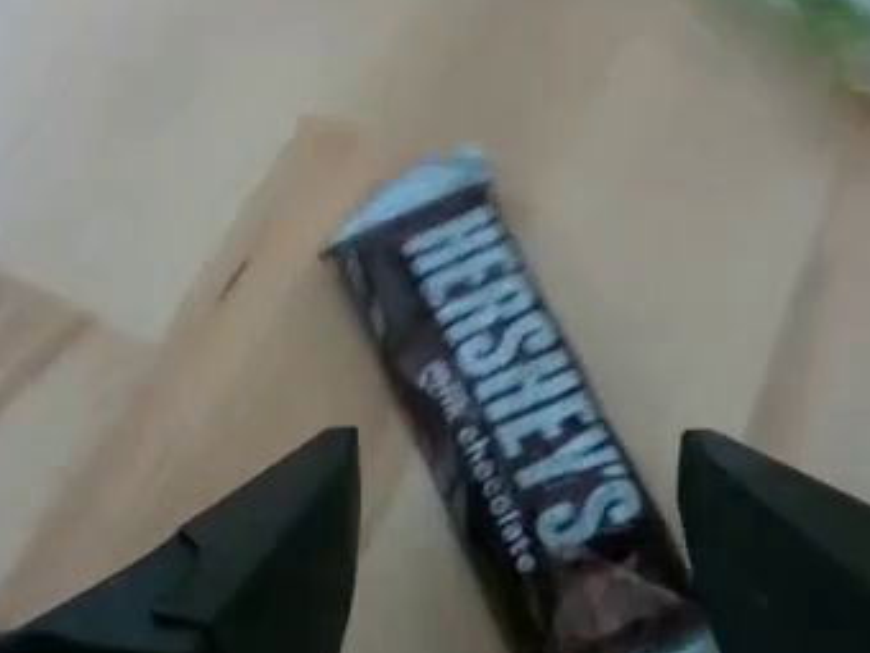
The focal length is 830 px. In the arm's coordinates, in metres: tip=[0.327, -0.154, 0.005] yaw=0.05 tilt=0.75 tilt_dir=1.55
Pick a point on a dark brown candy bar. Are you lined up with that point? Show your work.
Dark brown candy bar: at (556, 518)
Spot straight below the gripper: (520, 470)
Gap right in the picture ≈ 0.005 m
Gap up in the picture ≈ -0.006 m
Picture right, in the arm's axes = (cos(yaw), sin(yaw)) = (cos(0.05), sin(0.05)) = (0.999, 0.050)
Picture up, in the arm's axes = (-sin(yaw), cos(yaw)) = (-0.050, 0.999)
Move = gap right * picture right + gap up * picture up = 0.005 * (0.999, 0.050) + (-0.006) * (-0.050, 0.999) = (0.005, -0.006) m
Goal = tip + move = (0.327, -0.154) + (0.005, -0.006) = (0.332, -0.160) m
Length of the move = sqrt(0.005^2 + (-0.006)^2) = 0.008 m
Lined up (within 0.02 m)? 0.008 < 0.02, so yes
